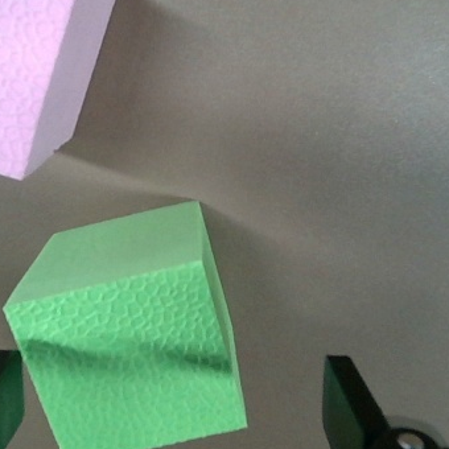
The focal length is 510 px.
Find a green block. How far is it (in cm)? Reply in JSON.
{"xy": [118, 313], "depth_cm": 14.8}
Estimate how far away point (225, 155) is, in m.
0.199
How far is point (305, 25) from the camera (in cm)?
18.7
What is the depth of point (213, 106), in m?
0.194
